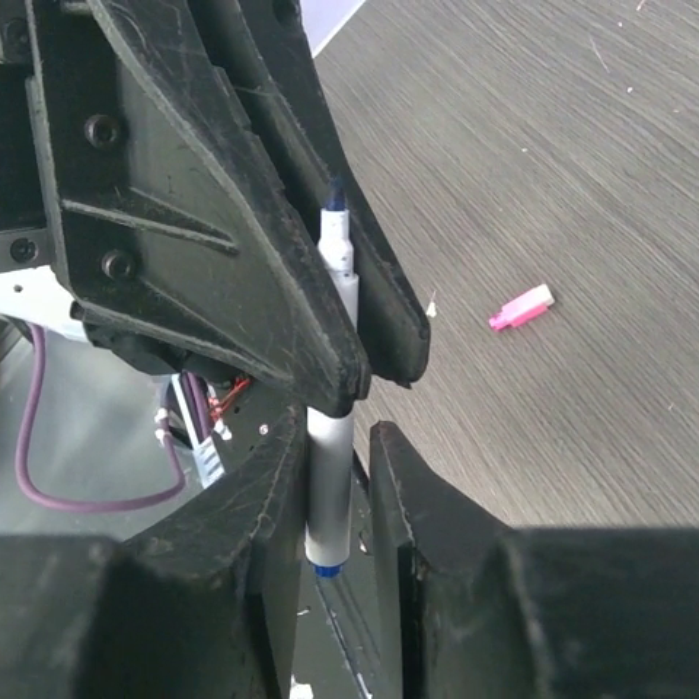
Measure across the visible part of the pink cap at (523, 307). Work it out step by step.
Real size ≈ 4.1 cm
Endpoints: (490, 325), (551, 293)
Apparent size = √((551 - 490)² + (325 - 293)²) = 69 px
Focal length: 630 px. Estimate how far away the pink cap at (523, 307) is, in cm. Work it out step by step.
Depth = focal length · real size / apparent size = 630 · 4.1 / 69 = 37.4 cm
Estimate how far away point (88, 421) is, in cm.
64.4
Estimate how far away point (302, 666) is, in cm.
40.2
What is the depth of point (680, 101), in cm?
37.6
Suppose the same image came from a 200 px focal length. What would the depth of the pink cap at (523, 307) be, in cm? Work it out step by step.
Depth = focal length · real size / apparent size = 200 · 4.1 / 69 = 11.9 cm
